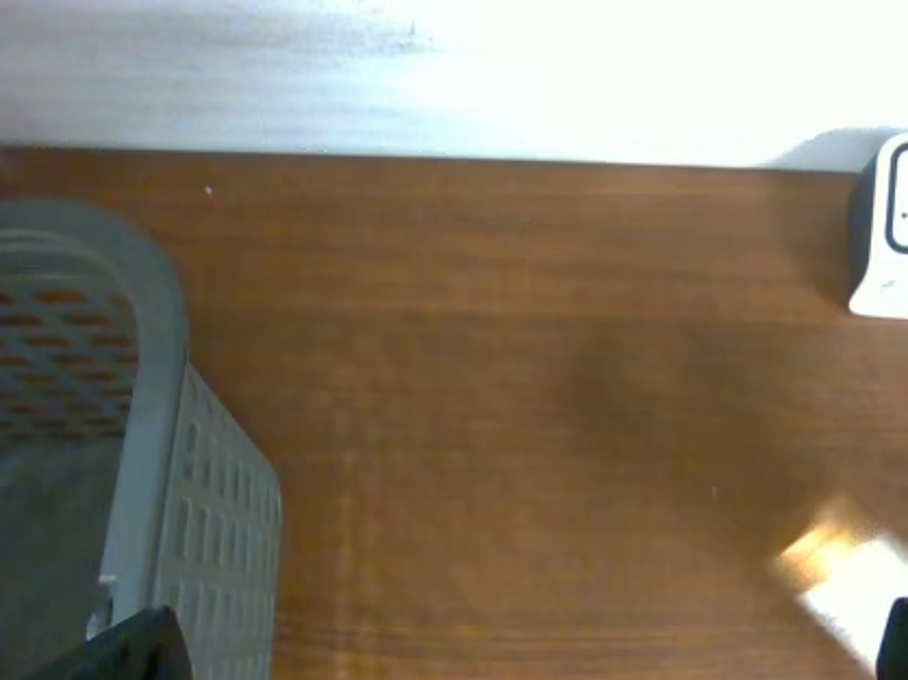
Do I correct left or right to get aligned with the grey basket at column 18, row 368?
The answer is left.
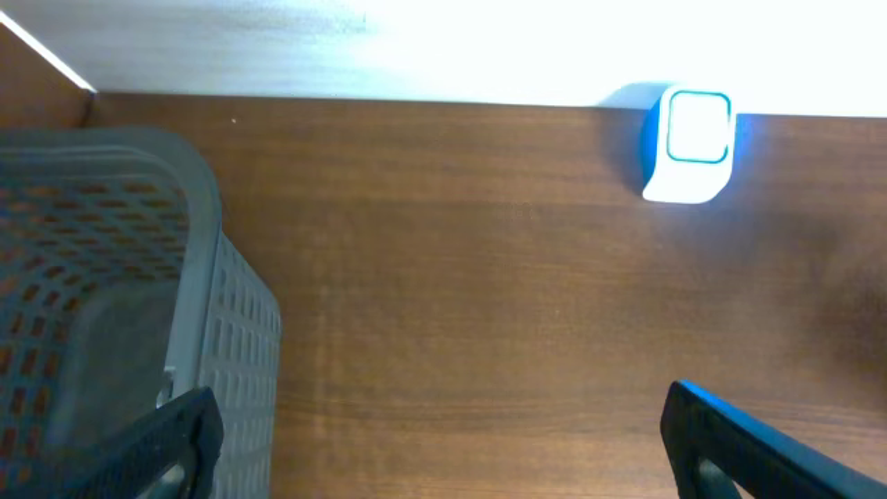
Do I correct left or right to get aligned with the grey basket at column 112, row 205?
The answer is left.
